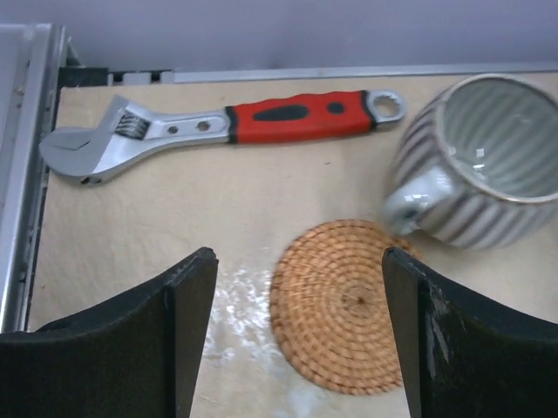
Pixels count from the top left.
Query: Still short of the grey striped mug located at [493, 165] after the jaws advance 14cm straight ahead? Yes or no?
Result: No.
Query: What is the Euclidean distance from the gripper fingertips to the woven coaster located at [342, 305]? I need it in cm.
Result: 9.7cm.
Query: How far past the fingertips, in the pointing direction, is the red-handled wrench located at [222, 126]? I need it in cm.
Result: 13.2cm.
Query: Should the jaws be shifted right to match up with the red-handled wrench located at [222, 126]? Yes or no?
Result: No.
